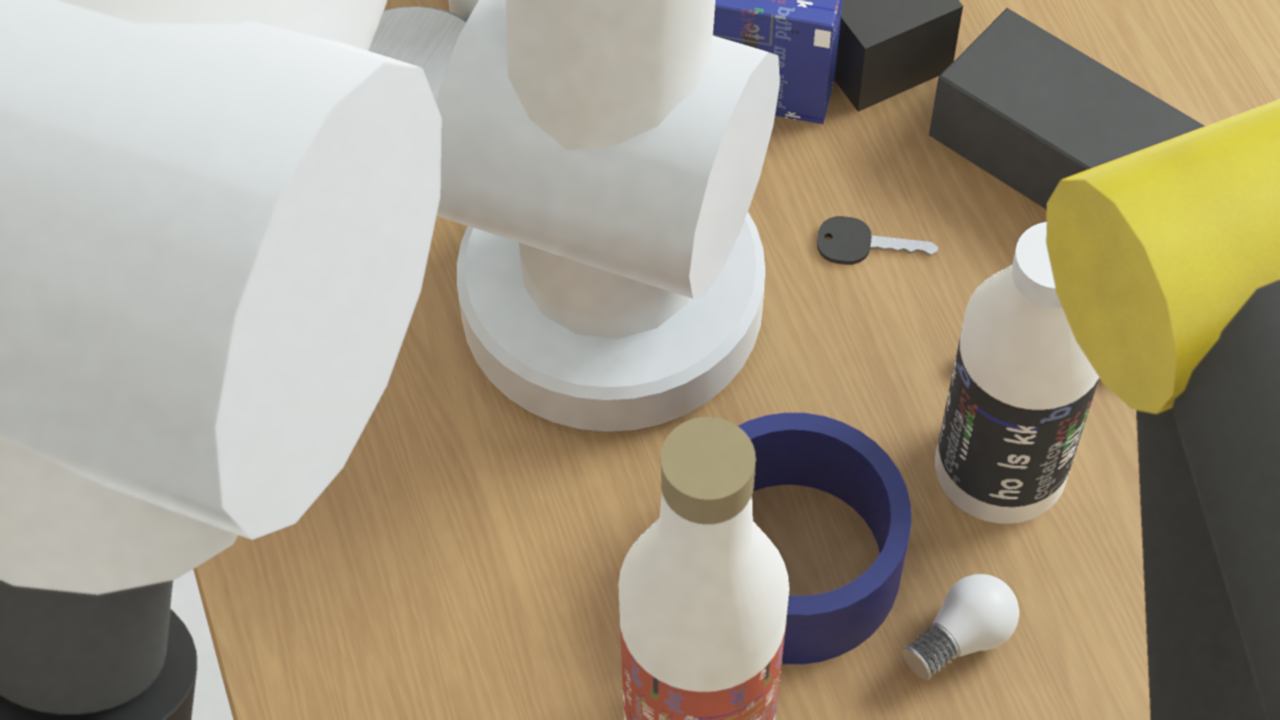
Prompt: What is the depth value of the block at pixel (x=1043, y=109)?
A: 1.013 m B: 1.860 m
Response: A

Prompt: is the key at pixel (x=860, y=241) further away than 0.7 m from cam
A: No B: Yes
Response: B

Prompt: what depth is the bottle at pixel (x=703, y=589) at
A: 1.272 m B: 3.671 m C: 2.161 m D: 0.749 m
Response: D

